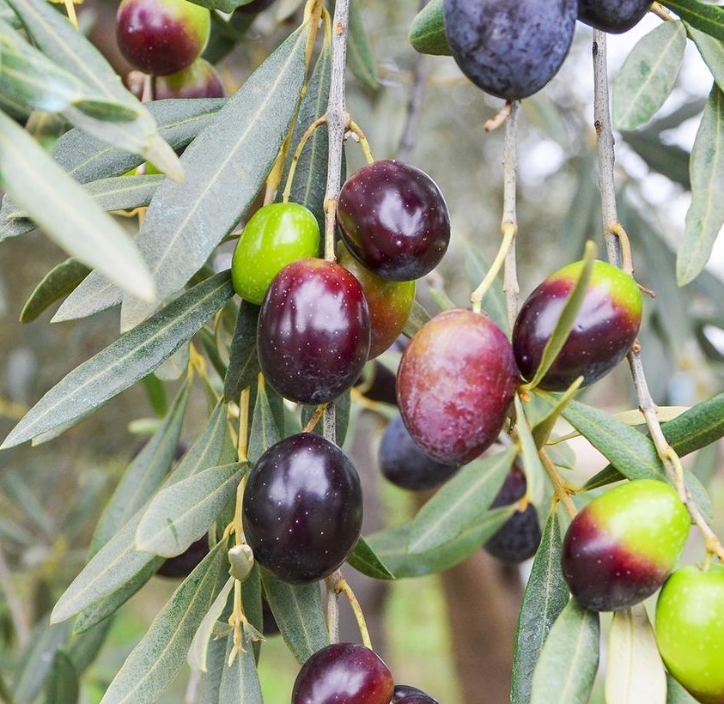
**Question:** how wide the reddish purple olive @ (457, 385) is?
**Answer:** 1.7 centimetres

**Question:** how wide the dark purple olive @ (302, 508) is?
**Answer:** 1.7 centimetres

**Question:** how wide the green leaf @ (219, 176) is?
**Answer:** 1.3 centimetres

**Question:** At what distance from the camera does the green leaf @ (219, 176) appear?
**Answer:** 20.3 centimetres

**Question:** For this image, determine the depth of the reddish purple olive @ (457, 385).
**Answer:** 18.3 centimetres

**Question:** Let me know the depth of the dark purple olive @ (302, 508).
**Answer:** 18.9 centimetres

